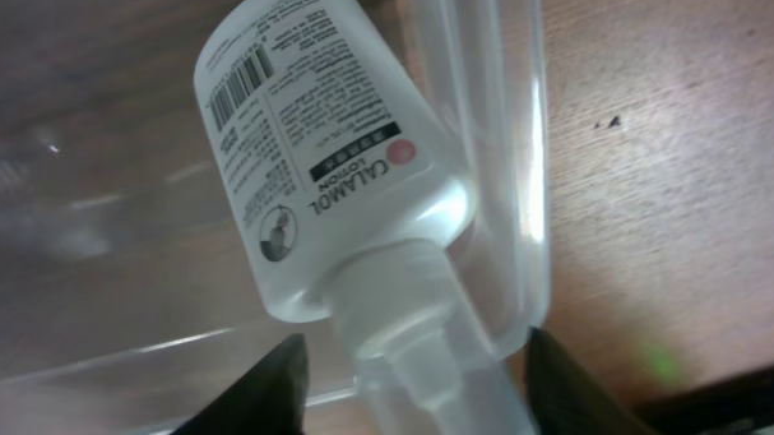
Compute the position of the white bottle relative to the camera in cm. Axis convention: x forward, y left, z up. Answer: (9.3, 1.3, 1.0)
